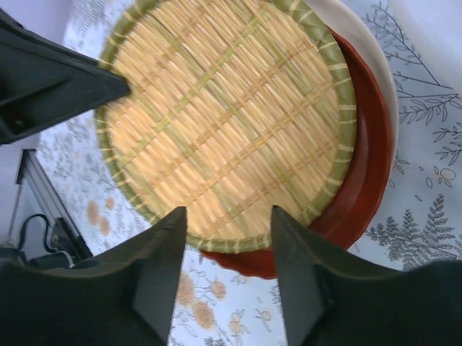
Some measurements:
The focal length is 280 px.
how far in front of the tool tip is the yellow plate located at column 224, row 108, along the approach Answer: About 7.3 cm, forward only.
